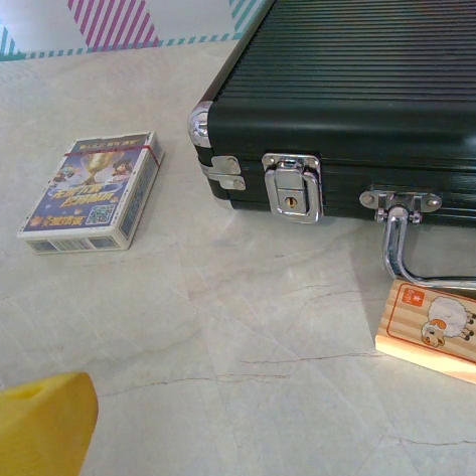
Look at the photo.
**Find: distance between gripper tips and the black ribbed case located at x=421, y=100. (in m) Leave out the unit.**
0.128

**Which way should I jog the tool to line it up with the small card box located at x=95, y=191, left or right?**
left

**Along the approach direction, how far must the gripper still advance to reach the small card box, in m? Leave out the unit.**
0.152

